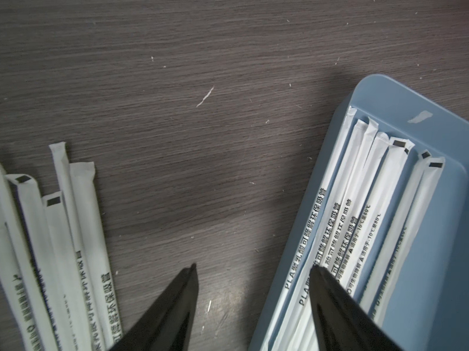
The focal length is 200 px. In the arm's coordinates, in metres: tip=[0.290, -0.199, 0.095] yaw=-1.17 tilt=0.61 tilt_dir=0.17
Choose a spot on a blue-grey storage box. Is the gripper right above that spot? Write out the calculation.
Blue-grey storage box: at (447, 304)
Where the gripper would land: (234, 242)
Offset right in the image ≈ 0.207 m
Offset up in the image ≈ -0.060 m
Image right, in the arm's axes = (cos(yaw), sin(yaw)) = (cos(-1.17), sin(-1.17)) = (0.390, -0.921)
Image up, in the arm's axes = (-sin(yaw), cos(yaw)) = (0.921, 0.390)
Move = offset right * image right + offset up * image up = 0.207 * (0.390, -0.921) + (-0.060) * (0.921, 0.390) = (0.025, -0.214) m
Target = tip + move = (0.290, -0.199) + (0.025, -0.214) = (0.315, -0.413) m
Distance to move = sqrt(0.025^2 + (-0.214)^2) = 0.215 m
Lined up (within 0.02 m)? 0.215 >= 0.02, so no
